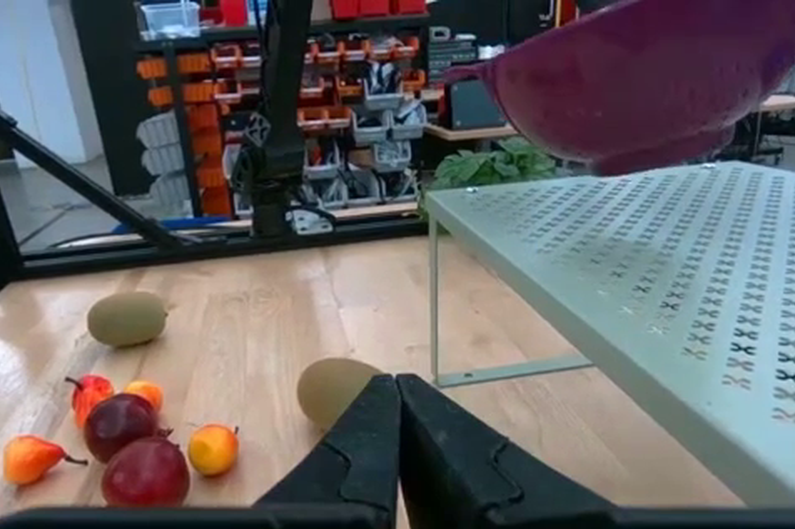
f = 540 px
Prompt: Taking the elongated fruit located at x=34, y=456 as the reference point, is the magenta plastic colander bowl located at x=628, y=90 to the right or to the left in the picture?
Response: right

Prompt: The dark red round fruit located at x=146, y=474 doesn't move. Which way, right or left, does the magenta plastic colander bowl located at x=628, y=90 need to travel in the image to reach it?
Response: left

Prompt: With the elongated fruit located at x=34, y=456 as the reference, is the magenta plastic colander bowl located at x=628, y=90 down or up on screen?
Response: up

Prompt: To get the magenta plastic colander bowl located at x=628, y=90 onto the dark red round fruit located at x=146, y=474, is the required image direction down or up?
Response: down

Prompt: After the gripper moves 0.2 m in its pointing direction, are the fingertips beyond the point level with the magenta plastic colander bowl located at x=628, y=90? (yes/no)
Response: yes

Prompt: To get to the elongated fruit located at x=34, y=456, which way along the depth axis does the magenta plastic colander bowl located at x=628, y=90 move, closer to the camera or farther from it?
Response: farther

